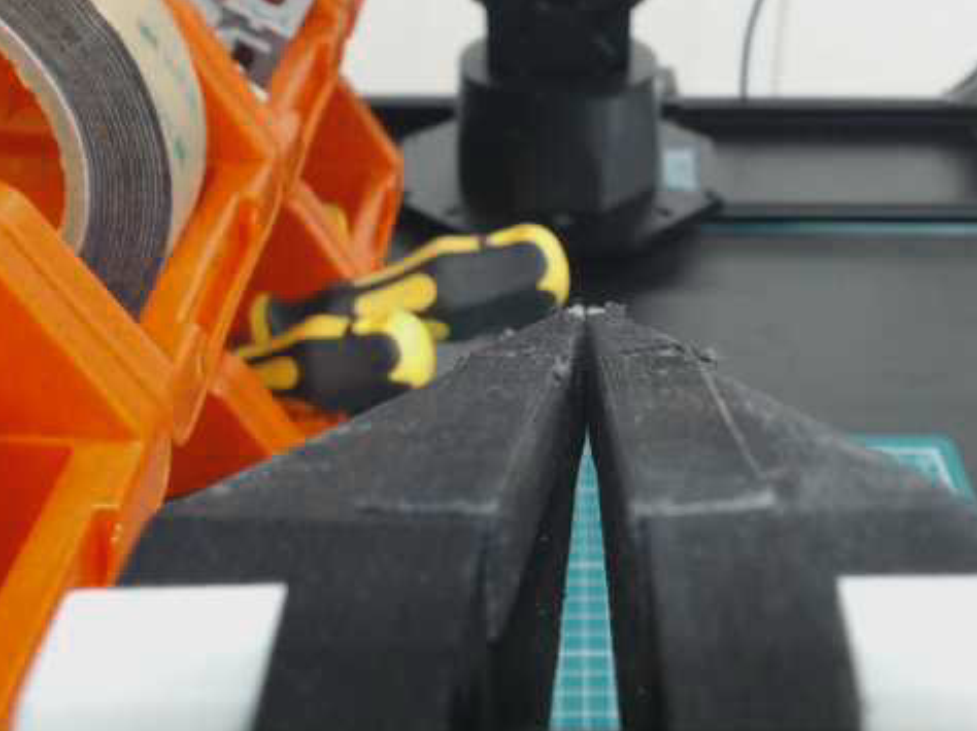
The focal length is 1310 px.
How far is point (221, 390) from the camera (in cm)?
32.4
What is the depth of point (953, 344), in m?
0.71
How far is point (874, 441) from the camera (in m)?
0.63
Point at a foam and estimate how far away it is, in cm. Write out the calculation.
Location: (99, 83)
Edges: (27, 89), (175, 26)
Span in pixels = √((175 - 27)² + (89 - 26)²) = 161 px
Actual span ≈ 3.0 cm
Depth = focal length × actual span / span in pixels = 1310 × 3.0 / 161 = 24.4 cm
